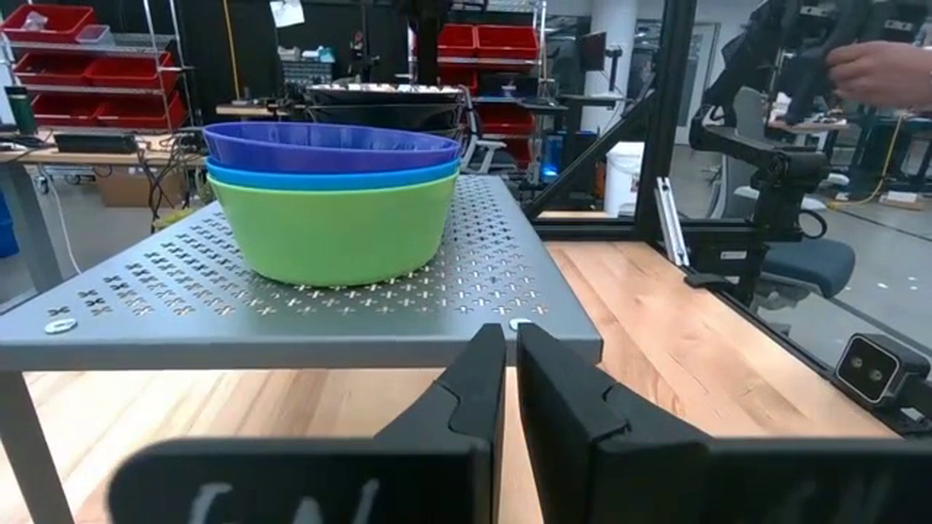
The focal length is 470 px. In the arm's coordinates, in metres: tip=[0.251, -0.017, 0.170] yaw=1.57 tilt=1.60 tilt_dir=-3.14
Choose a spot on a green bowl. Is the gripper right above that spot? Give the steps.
Green bowl: pixel (342, 232)
Where the gripper would land: below the image
Offset right in the image ≈ -0.062 m
Offset up in the image ≈ 0.089 m
Image right, in the arm's axes = (cos(yaw), sin(yaw)) = (cos(1.57), sin(1.57)) = (0.001, 1.000)
Image up, in the arm's axes = (-sin(yaw), cos(yaw)) = (-1.000, 0.001)
Move = offset right × image right + offset up × image up = -0.062 × (0.001, 1.000) + 0.089 × (-1.000, 0.001) = (-0.089, -0.062) m
Goal = tip + move = (0.251, -0.017) + (-0.089, -0.062) = (0.162, -0.079) m
Distance to move = √((-0.089)² + (-0.062)²) = 0.108 m
Lined up (within 0.02 m)? 0.108 ≥ 0.02, so no
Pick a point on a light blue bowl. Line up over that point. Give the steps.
Light blue bowl: pixel (328, 178)
Where the gripper would land: below the image
Offset right in the image ≈ -0.065 m
Offset up in the image ≈ 0.081 m
Image right, in the arm's axes = (cos(yaw), sin(yaw)) = (cos(1.57), sin(1.57)) = (0.001, 1.000)
Image up, in the arm's axes = (-sin(yaw), cos(yaw)) = (-1.000, 0.001)
Move = offset right × image right + offset up × image up = -0.065 × (0.001, 1.000) + 0.081 × (-1.000, 0.001) = (-0.081, -0.065) m
Goal = tip + move = (0.251, -0.017) + (-0.081, -0.065) = (0.170, -0.082) m
Distance to move = √((-0.081)² + (-0.065)²) = 0.104 m
Lined up already (within 0.02 m)? 0.104 ≥ 0.02, so no
